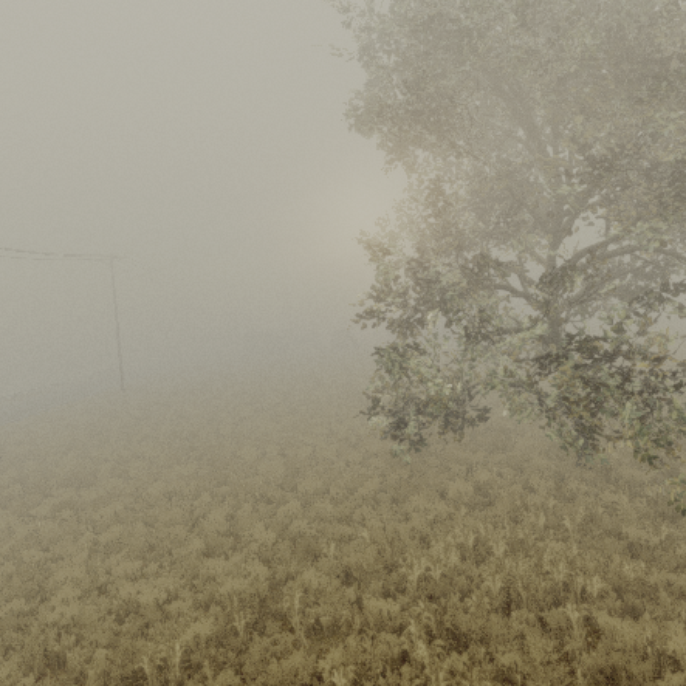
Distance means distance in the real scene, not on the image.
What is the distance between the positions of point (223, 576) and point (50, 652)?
10.2 feet

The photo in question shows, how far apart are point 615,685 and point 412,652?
2.67 meters

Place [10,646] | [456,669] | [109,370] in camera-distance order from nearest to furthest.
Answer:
[456,669], [10,646], [109,370]

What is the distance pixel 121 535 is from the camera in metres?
12.6

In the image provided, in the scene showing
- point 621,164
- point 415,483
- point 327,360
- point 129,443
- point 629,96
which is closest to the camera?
point 629,96

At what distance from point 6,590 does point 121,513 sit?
4123 millimetres

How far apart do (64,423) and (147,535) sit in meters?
21.1

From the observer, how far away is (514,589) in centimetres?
885

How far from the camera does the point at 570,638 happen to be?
27.5 ft

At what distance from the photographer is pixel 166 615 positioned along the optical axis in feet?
31.8

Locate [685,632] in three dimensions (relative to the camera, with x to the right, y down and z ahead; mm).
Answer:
(4834, 4060, 7871)

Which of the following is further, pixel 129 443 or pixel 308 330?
pixel 308 330

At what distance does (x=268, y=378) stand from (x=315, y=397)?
10.1 m

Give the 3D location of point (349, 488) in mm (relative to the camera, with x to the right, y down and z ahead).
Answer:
(118, 4216, 15244)

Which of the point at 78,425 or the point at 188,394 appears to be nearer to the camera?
the point at 78,425

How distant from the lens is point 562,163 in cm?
1138

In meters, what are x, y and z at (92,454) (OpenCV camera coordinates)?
(-11.06, 4.81, 21.79)

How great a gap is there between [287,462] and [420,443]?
493cm

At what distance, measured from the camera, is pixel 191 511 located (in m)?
14.8

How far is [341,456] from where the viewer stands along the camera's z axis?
58.0ft

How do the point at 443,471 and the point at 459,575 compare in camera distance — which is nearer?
the point at 459,575

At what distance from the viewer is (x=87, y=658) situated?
862 cm
